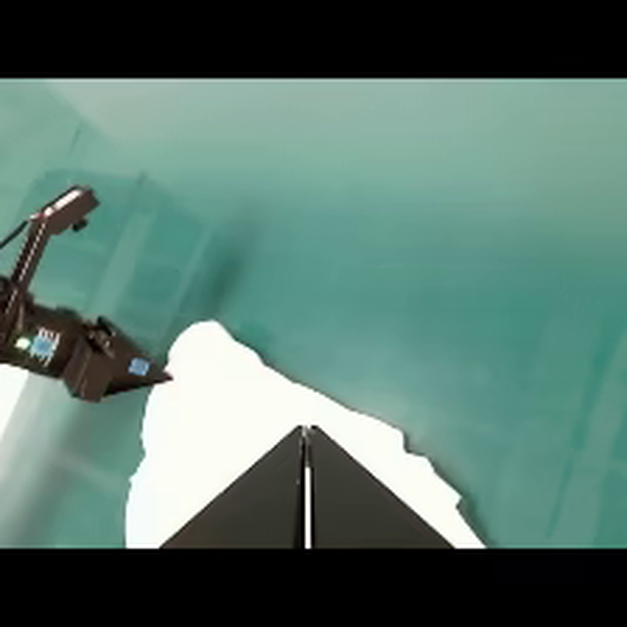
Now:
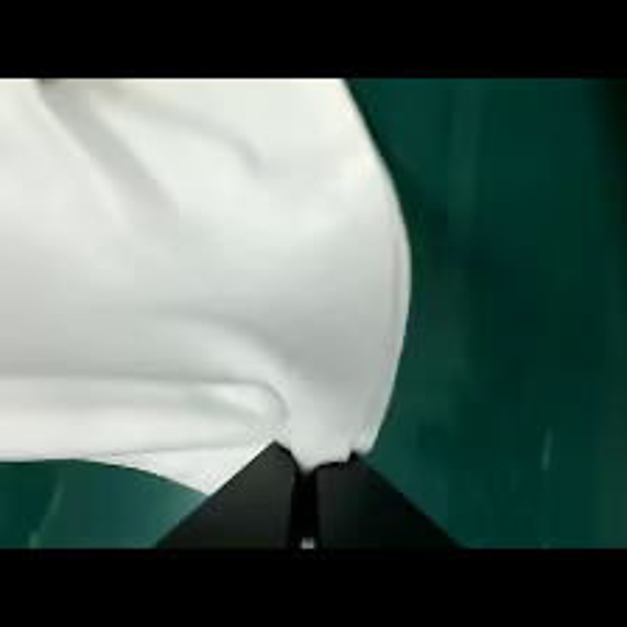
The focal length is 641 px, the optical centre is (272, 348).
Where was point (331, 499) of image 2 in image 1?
on the gripper
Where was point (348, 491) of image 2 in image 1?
on the gripper
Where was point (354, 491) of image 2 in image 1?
on the gripper
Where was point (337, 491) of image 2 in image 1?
on the gripper
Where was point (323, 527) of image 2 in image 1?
on the gripper
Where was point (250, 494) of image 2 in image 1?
on the gripper
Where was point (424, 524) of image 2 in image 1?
on the gripper
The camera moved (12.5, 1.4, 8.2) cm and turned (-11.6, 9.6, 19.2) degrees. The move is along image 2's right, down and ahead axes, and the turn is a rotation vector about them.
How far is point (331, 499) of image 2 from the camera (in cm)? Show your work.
Same point in image 1: it moves with the camera, so can't triangulate
Estimated depth ≈ 12.1 cm
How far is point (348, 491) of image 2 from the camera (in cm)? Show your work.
Same point in image 1: it moves with the camera, so can't triangulate
Estimated depth ≈ 12.5 cm
